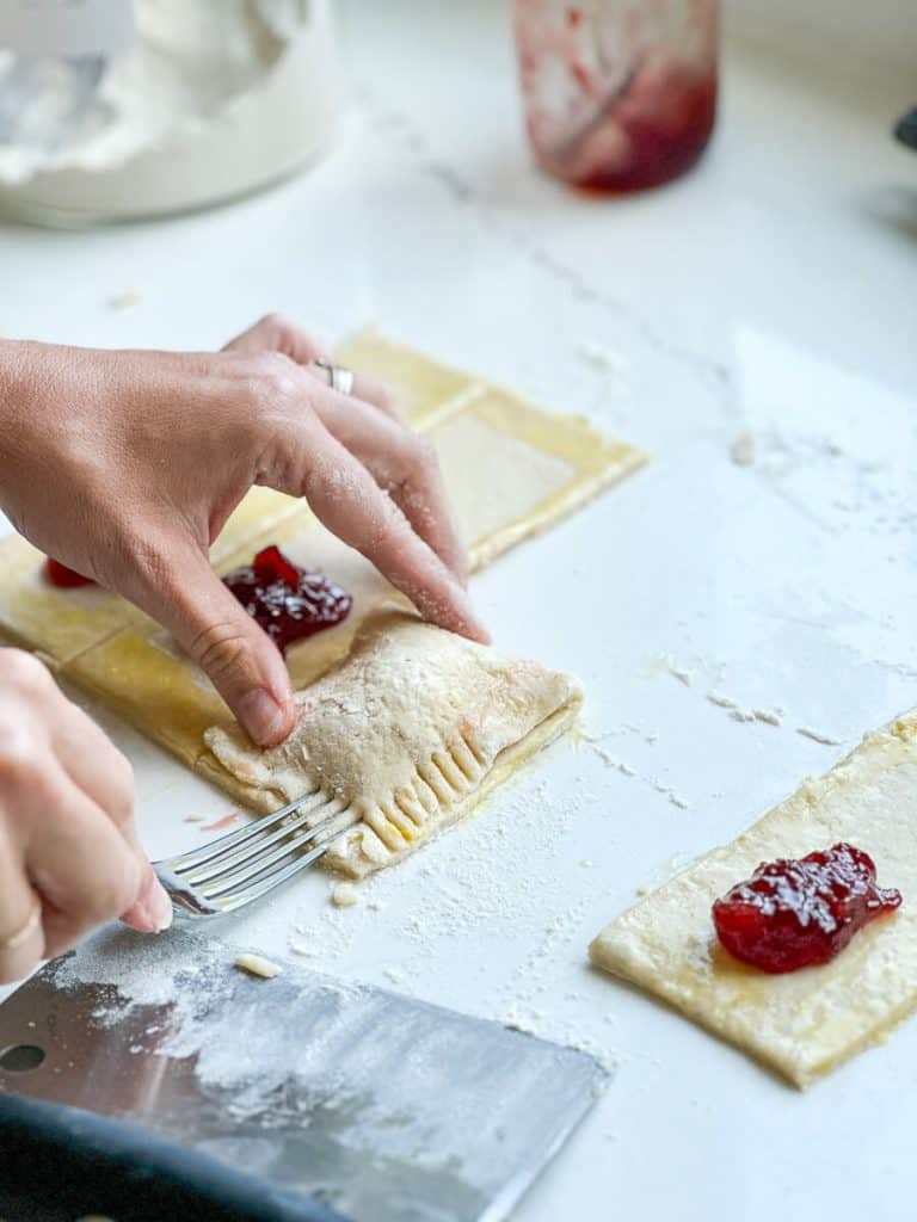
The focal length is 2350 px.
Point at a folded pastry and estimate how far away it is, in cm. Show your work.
Position in the image: (400, 740)
Endpoints: (223, 787), (572, 680)
Size in the image = √((572 - 223)² + (787 - 680)²) = 365 px
Actual size ≈ 11.0 cm
Depth = focal length · actual size / size in the image = 2350 · 11.0 / 365 = 70.8 cm
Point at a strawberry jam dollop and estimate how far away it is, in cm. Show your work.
Position in the image: (801, 909)
Endpoints: (720, 938), (892, 887)
Size in the image = √((892 - 720)² + (938 - 887)²) = 179 px
Actual size ≈ 4.8 cm
Depth = focal length · actual size / size in the image = 2350 · 4.8 / 179 = 63.0 cm
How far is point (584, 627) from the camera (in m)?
0.767
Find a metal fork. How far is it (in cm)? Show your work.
Position in the image: (251, 859)
Endpoints: (170, 899), (356, 815)
Size in the image = √((356 - 170)² + (899 - 815)²) = 204 px
Actual size ≈ 5.9 cm
Depth = focal length · actual size / size in the image = 2350 · 5.9 / 204 = 68.0 cm
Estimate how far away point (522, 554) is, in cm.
80.4
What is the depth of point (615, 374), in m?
0.893
